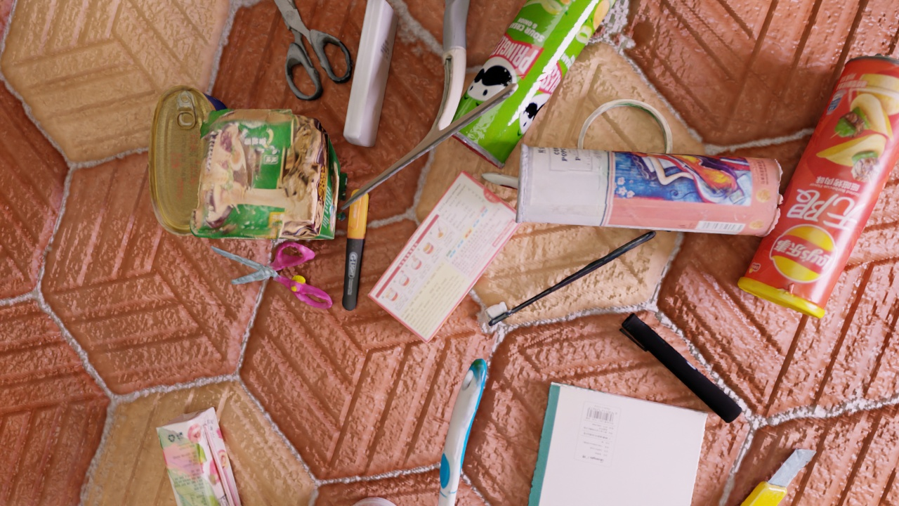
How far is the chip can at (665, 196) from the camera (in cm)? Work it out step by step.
Edges: (517, 186), (780, 200)
Physical size across the view: about 23.0 cm
Apparent size = sqrt((780 - 517)^2 + (200 - 186)^2) = 263 px
Focal length: about 640 px
Depth = focal length * physical size / apparent size = 640 * 23.0 / 263 = 56.0 cm
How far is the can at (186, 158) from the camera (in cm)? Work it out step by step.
Edges: (197, 89), (159, 223)
Physical size across the view: about 14.2 cm
Apparent size = sqrt((197 - 159)^2 + (223 - 89)^2) = 139 px
Depth = focal length * physical size / apparent size = 640 * 14.2 / 139 = 65.4 cm
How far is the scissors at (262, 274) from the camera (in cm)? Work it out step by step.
Edges: (211, 247), (331, 305)
Physical size across the view: about 13.2 cm
Apparent size = sqrt((331 - 211)^2 + (305 - 247)^2) = 133 px
Depth = focal length * physical size / apparent size = 640 * 13.2 / 133 = 63.5 cm
